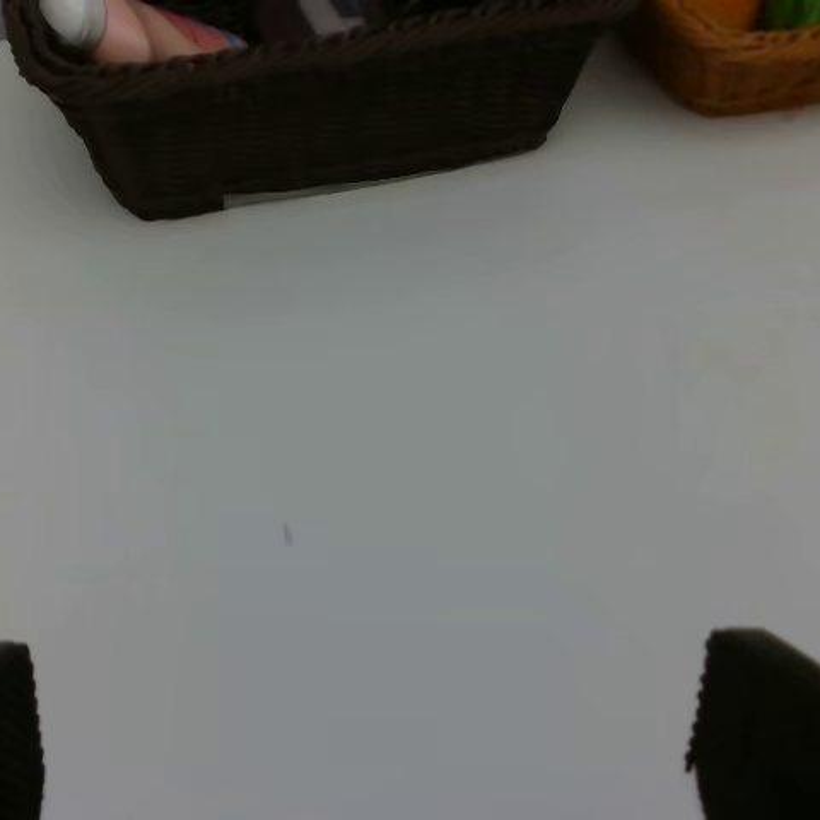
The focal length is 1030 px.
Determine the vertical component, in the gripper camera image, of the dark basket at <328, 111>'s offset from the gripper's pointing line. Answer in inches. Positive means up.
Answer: +0.6
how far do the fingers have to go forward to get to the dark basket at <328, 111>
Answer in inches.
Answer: 16.0
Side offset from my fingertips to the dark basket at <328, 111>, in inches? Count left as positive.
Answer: +0.2
